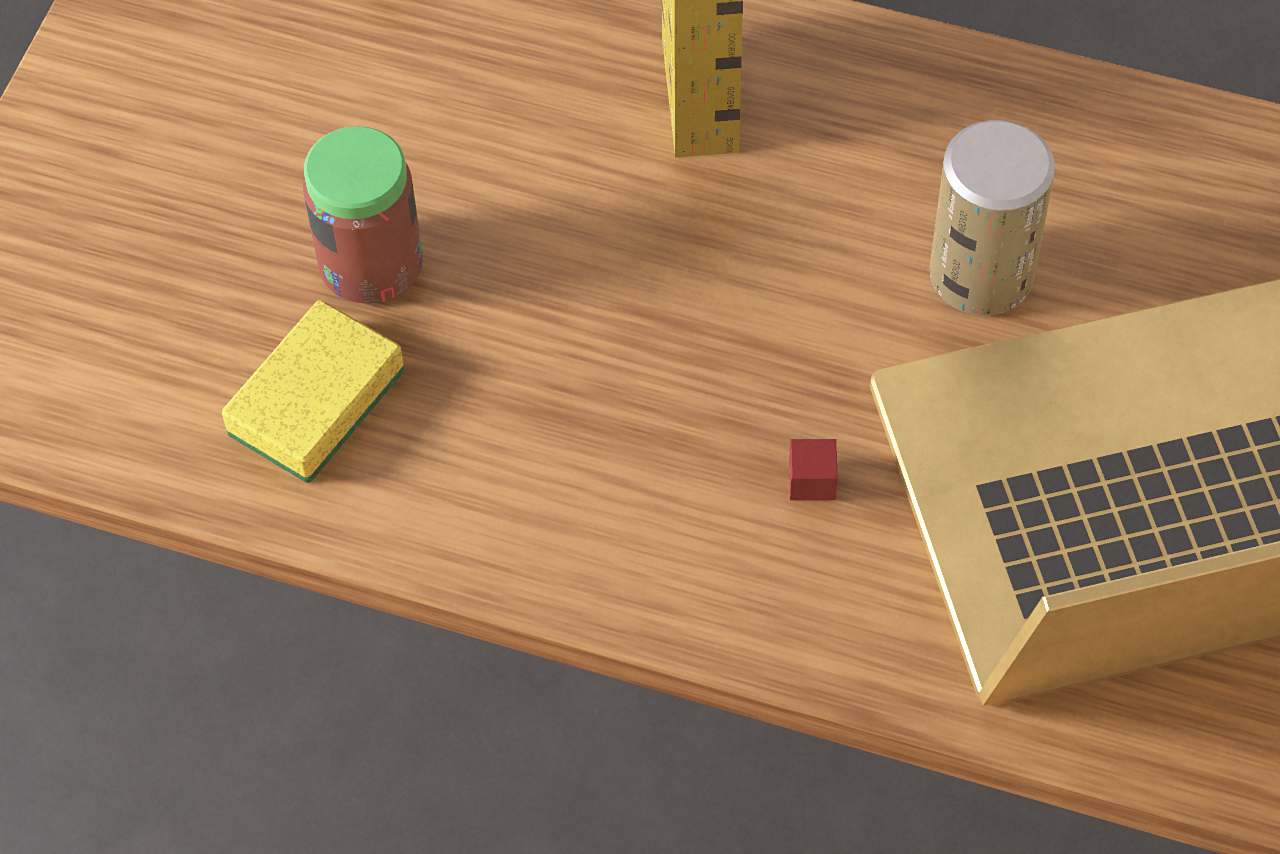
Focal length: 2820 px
- What is the Euclidean distance between the can @ 991,216 and the block @ 813,469?
a: 1.87 m b: 0.86 m c: 0.40 m d: 0.18 m
- d
- In the actual world, the jar @ 362,214 is how far from point 724,91?
a: 0.25 m b: 0.49 m
- a
- Need depth of the can @ 991,216 from the camera.
a: 1.05 m b: 1.67 m
- b
